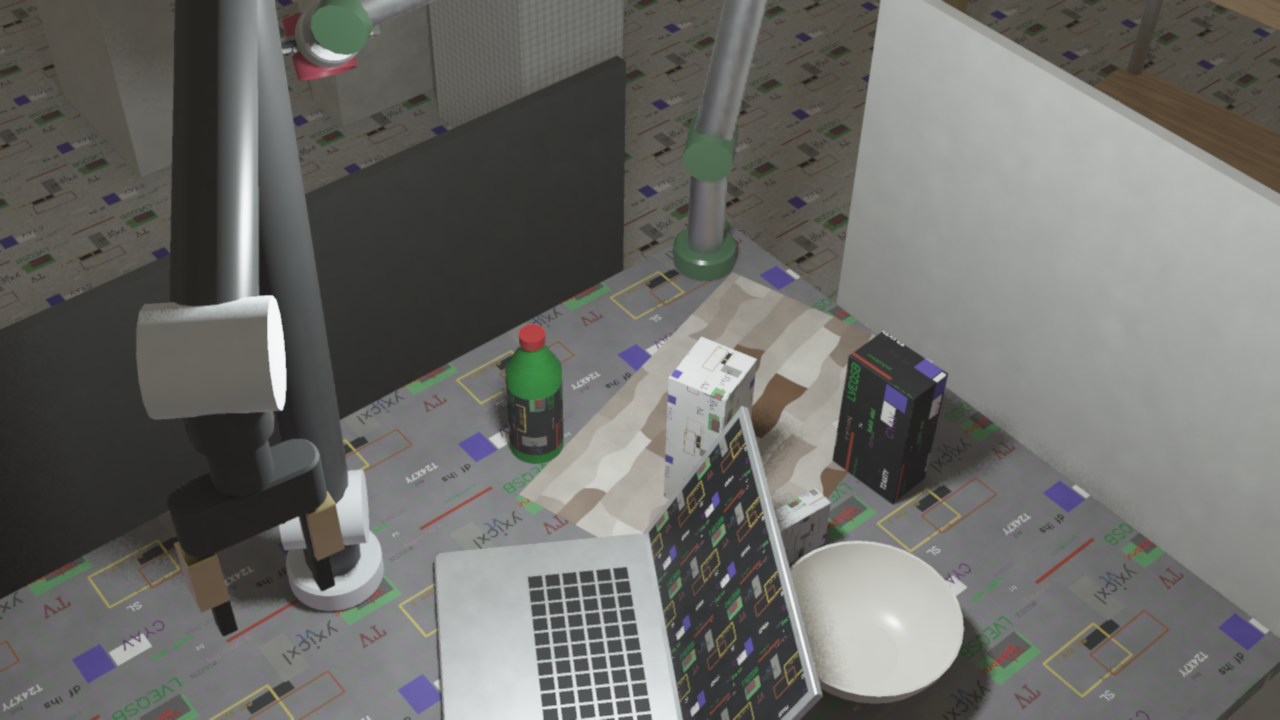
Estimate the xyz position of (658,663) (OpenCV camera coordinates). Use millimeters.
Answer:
(20, 321, 1626)

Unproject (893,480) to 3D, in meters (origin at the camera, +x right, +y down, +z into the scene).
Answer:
(0.293, 0.139, 1.777)

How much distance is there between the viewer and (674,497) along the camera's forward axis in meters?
1.707

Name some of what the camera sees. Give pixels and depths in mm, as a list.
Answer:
- box (703, 404): 1663 mm

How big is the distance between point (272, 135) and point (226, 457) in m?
0.353

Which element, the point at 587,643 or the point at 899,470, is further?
the point at 899,470

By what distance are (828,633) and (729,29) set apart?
71.0 cm

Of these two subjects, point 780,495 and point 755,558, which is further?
point 780,495

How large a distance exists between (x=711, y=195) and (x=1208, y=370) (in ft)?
2.219

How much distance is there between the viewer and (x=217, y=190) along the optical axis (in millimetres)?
1073

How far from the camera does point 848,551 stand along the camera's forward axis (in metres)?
1.678

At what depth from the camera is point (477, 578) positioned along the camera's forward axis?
1701mm

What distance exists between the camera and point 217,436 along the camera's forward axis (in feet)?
3.502

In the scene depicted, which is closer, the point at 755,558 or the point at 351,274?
the point at 755,558

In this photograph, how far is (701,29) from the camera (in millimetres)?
3807

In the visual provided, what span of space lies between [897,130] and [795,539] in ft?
2.551

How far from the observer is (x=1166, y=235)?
1930 mm

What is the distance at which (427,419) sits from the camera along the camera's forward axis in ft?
6.192
